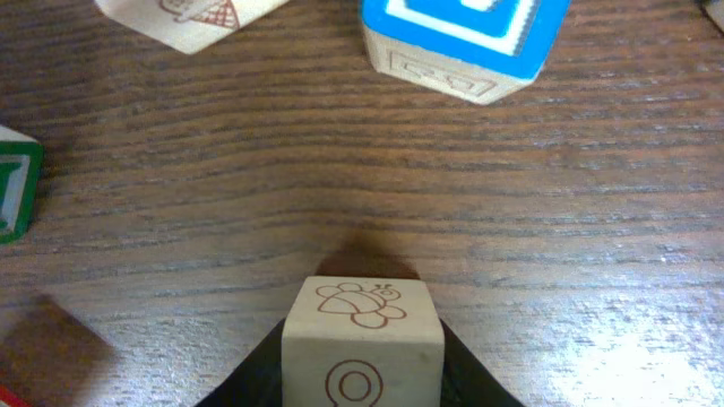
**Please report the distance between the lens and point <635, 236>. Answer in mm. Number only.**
92

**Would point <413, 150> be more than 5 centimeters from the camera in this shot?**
Yes

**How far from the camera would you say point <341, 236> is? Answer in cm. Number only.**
9.9

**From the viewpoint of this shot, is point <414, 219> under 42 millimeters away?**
No

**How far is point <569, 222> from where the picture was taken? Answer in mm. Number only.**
93

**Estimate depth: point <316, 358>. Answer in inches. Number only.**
2.7

